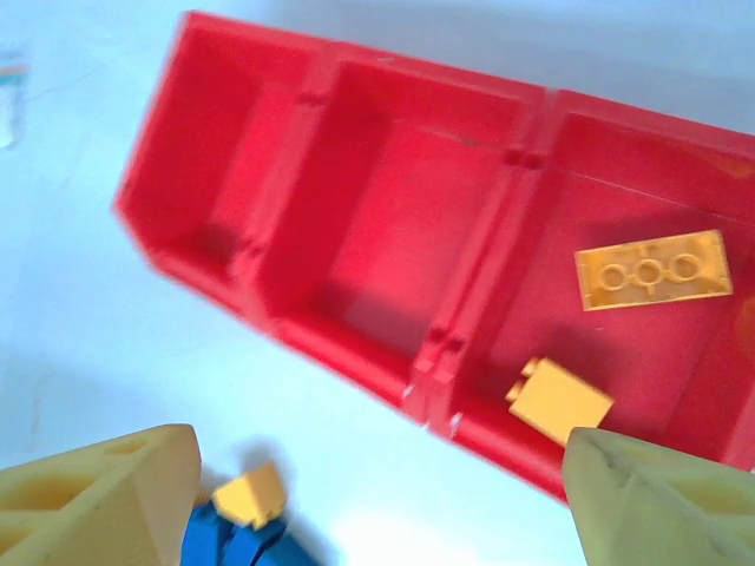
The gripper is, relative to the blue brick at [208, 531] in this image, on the right.
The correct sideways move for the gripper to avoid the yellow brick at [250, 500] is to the right.
